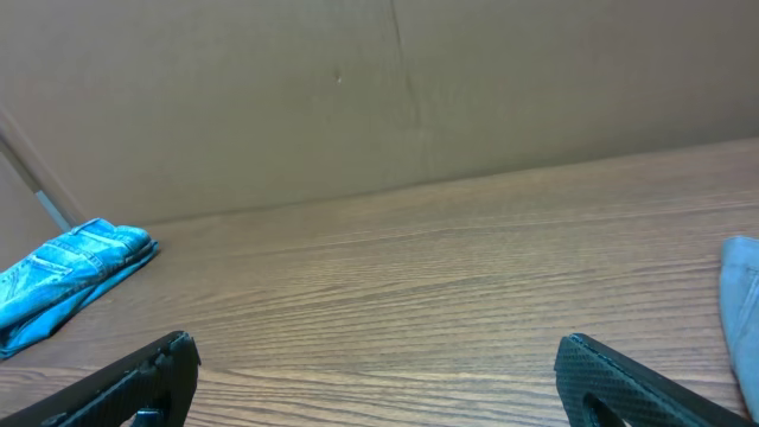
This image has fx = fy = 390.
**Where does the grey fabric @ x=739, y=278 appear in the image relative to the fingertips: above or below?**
Above.

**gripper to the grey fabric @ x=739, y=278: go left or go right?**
Right.

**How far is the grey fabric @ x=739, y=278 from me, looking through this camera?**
29.5 centimetres.

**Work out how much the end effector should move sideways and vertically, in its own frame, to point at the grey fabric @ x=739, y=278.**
28.0 centimetres to the right and 9.8 centimetres down.

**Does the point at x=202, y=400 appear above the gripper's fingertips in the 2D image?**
No.

